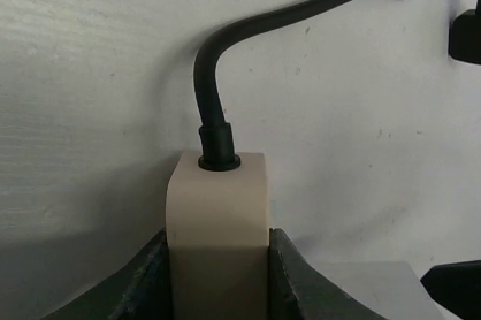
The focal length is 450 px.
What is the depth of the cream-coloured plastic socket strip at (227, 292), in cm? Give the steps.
Physical size ~ 2.6 cm
Opposite edges: (173, 292), (266, 292)
Size in pixels = 266 - 173 = 93 px
Distance = focal length * physical size / size in pixels = 450 * 2.6 / 93 = 12.6 cm
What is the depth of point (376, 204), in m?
0.288
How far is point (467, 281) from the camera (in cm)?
19.2
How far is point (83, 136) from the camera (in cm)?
12.9
